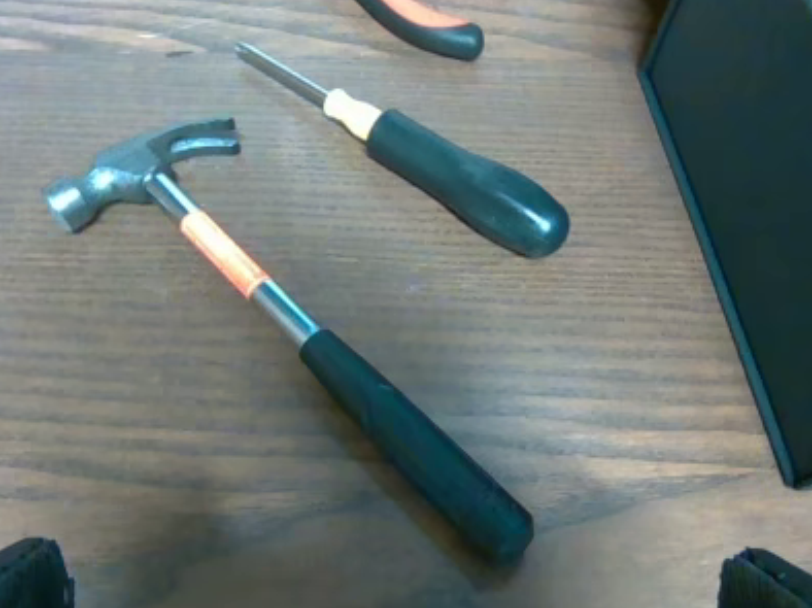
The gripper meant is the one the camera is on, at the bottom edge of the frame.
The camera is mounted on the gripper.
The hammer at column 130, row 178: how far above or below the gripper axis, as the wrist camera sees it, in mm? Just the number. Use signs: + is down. -26
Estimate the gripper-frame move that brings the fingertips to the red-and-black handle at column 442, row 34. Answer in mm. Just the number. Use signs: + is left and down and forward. -17, -67, 222
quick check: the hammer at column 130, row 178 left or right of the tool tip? left
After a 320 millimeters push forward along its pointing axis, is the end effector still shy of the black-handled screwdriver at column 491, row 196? no
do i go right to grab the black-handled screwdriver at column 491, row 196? yes
